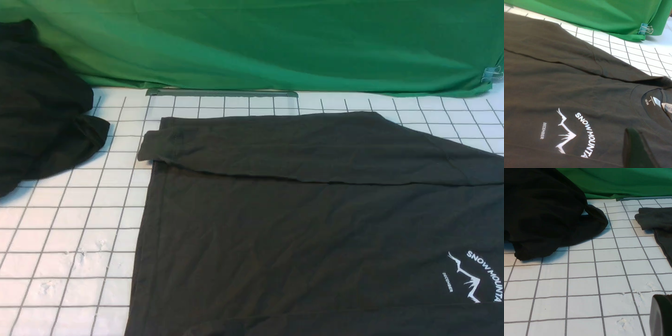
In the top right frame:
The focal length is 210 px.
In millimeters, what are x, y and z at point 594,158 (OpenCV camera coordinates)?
(8, 98, 278)

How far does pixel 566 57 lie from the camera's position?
48.0 centimetres

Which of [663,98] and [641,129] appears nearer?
[641,129]

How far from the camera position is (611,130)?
332 mm

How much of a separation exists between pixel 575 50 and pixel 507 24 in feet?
0.61

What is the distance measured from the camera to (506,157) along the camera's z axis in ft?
0.79

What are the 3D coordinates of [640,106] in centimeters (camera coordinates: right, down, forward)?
(10.0, 4.3, 40.6)

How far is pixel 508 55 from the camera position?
0.42 meters

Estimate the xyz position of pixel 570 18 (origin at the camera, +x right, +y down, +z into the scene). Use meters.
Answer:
(-0.055, -0.204, 0.659)

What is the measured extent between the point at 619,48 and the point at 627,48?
0.098ft

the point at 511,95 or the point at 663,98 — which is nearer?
the point at 511,95

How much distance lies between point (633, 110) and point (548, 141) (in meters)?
0.18

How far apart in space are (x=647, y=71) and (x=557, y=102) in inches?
11.36

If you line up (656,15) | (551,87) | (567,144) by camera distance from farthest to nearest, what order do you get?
1. (656,15)
2. (551,87)
3. (567,144)

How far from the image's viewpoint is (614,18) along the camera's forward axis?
66.0cm

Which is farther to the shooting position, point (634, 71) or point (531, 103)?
point (634, 71)

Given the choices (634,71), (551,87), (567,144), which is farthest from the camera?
(634,71)

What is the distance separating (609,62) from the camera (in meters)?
0.51

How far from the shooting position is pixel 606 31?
0.68 meters

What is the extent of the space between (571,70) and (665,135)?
8.47 inches

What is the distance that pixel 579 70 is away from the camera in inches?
17.84

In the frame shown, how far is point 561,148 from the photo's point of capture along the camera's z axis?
0.28 metres

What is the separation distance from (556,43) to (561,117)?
241 mm
